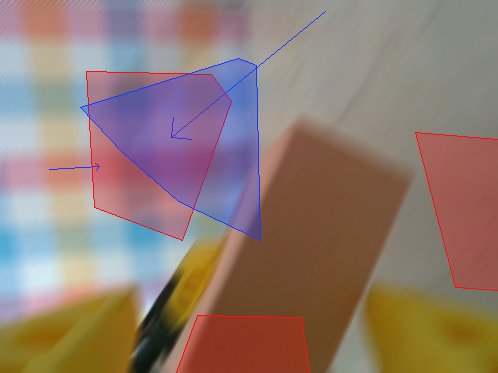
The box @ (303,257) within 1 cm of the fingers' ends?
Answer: No.
